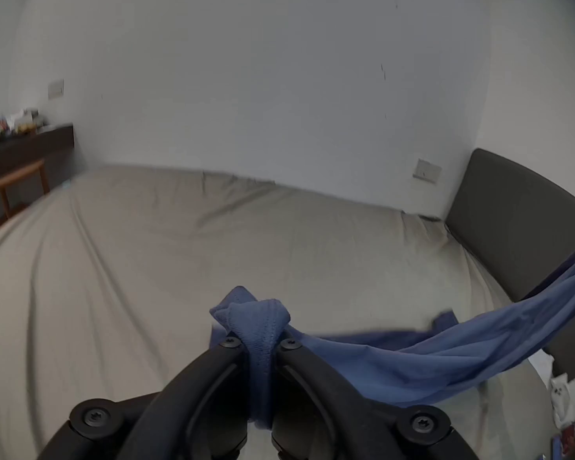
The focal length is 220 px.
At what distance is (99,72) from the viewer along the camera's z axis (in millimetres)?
678

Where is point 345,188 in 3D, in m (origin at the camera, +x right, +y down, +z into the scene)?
(0.288, -0.205, 1.076)

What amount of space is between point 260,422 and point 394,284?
1.930ft

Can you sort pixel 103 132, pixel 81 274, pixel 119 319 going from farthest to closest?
1. pixel 103 132
2. pixel 81 274
3. pixel 119 319

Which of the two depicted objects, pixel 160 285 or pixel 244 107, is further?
pixel 244 107

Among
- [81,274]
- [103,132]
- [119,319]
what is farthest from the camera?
[103,132]

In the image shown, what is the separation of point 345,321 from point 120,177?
103.6cm

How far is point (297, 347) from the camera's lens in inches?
3.35

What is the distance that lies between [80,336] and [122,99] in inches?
43.67

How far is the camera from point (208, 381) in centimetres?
6.1

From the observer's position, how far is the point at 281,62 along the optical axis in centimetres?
77.9

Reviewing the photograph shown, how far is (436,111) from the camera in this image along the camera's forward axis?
34.36 inches

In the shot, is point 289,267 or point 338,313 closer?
point 338,313

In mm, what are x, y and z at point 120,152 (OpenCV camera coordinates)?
(-879, -419, 920)

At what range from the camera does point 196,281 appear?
435mm

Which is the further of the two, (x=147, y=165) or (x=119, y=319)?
(x=147, y=165)

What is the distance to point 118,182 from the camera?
29.67 inches

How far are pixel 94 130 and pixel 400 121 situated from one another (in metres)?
1.592

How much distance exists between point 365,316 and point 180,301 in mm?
388

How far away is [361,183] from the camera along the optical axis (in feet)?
3.503

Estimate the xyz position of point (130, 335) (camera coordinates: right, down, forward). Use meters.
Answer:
(-0.256, 0.179, 0.283)

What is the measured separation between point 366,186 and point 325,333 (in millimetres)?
856

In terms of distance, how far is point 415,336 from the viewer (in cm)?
41.6
